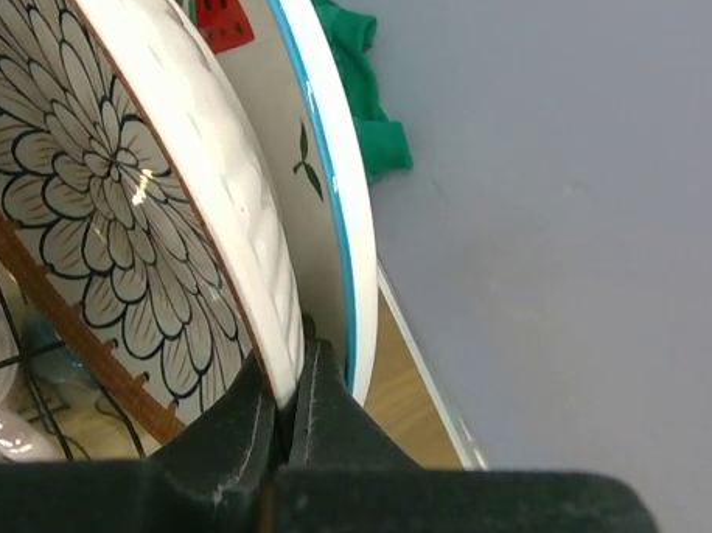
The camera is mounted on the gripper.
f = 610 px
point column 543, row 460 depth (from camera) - 55 cm.
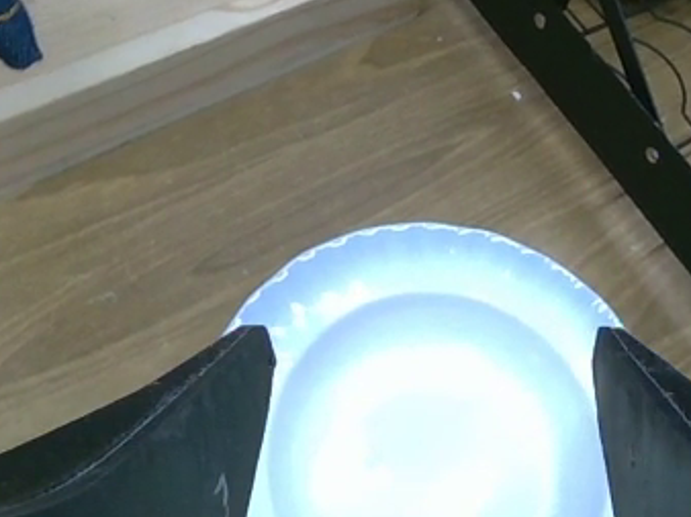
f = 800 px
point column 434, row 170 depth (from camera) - 43 cm.
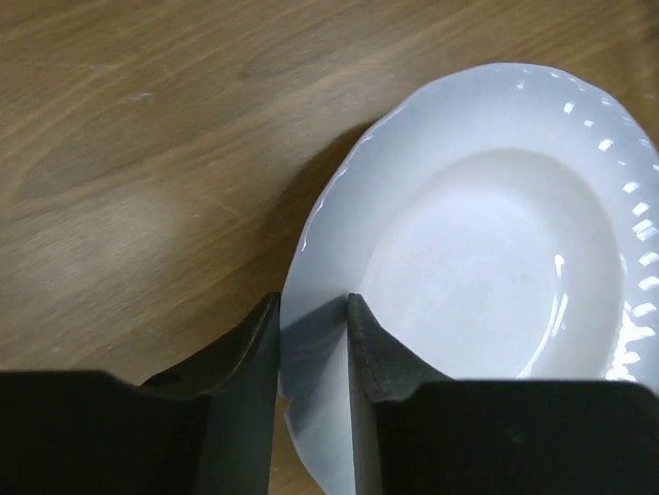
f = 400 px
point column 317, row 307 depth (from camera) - 14 cm.
